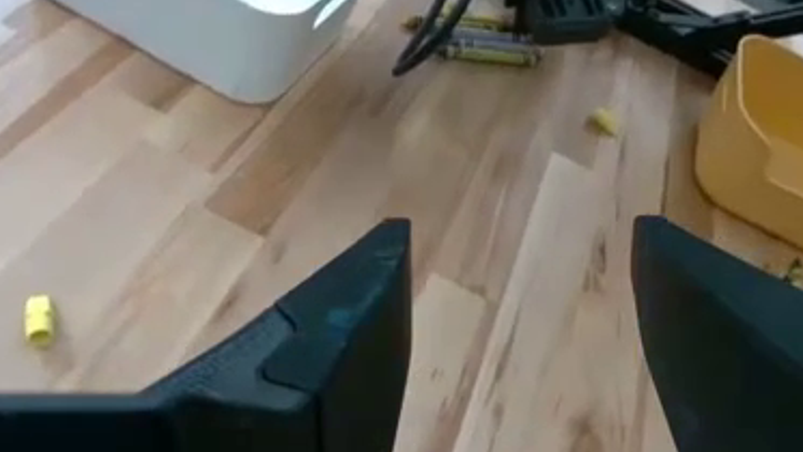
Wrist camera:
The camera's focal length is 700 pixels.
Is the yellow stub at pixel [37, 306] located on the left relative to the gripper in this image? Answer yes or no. Yes
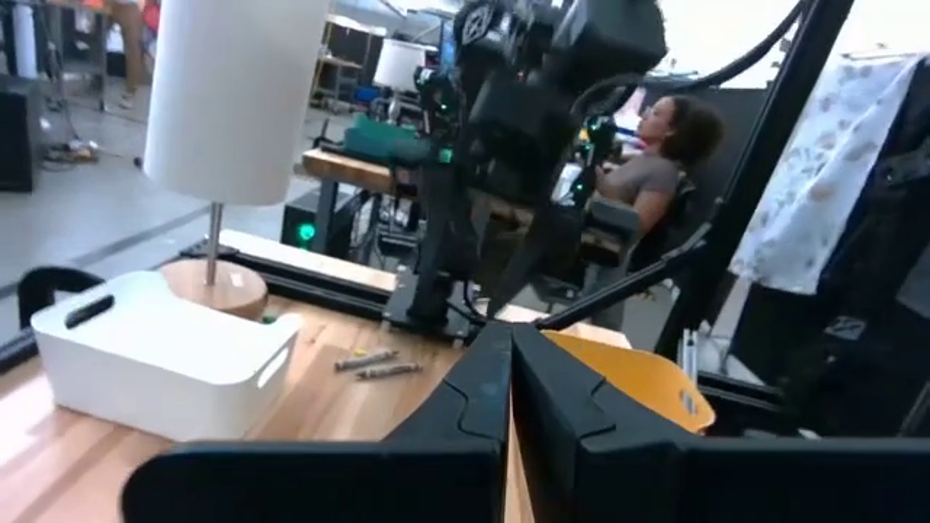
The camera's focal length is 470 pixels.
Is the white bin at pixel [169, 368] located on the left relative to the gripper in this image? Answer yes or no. Yes
